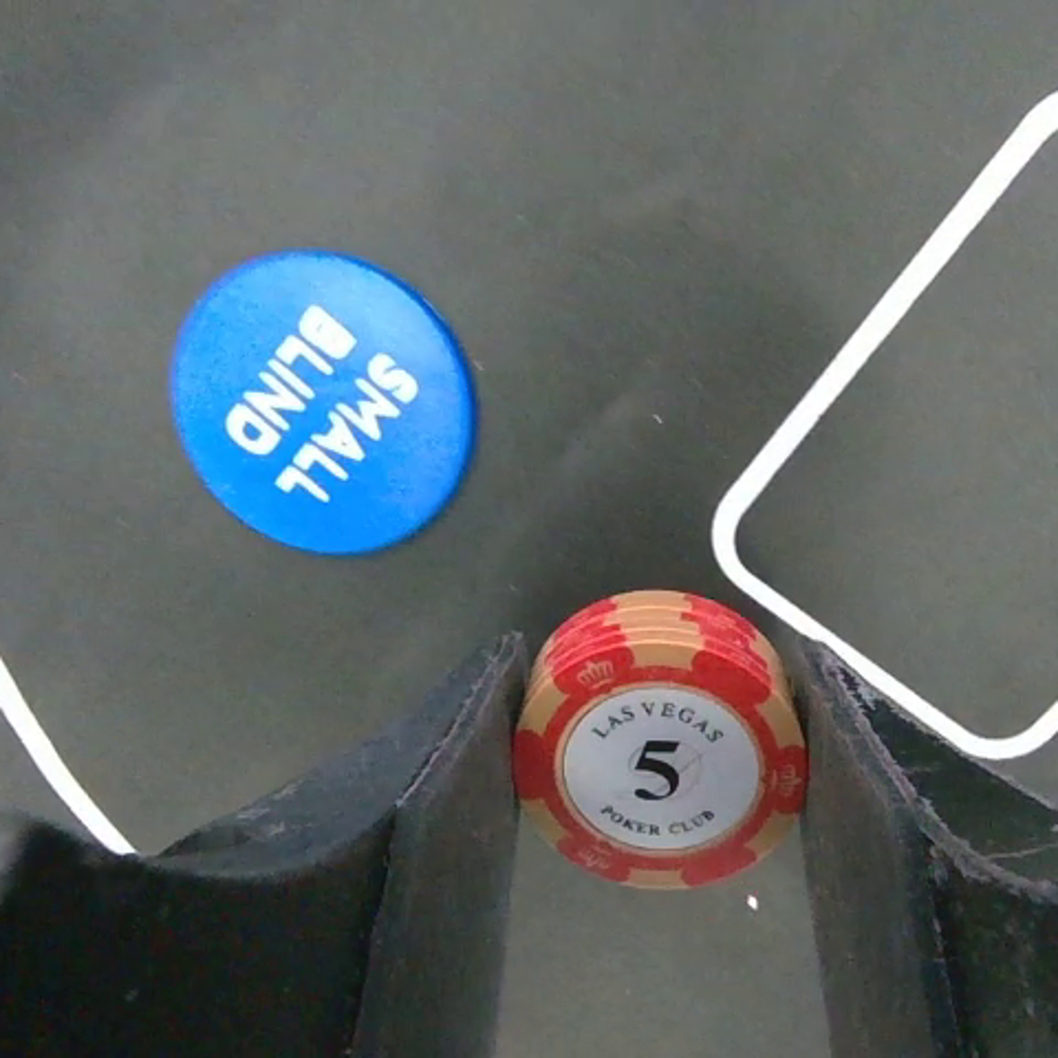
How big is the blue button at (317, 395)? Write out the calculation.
Physical size ~ 4.9 cm
Edge pixels: (211, 289), (435, 513)
Size in the image = sqrt((435 - 211)**2 + (513 - 289)**2) = 317 px
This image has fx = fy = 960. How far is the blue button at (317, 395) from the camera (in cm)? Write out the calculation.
Depth = focal length * physical size / size in the image = 960 * 4.9 / 317 = 14.8 cm
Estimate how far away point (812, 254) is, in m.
0.15
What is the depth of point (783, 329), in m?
0.15
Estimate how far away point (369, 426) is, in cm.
15.5
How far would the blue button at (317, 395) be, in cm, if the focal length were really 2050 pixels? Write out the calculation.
Depth = focal length * physical size / size in the image = 2050 * 4.9 / 317 = 31.7 cm
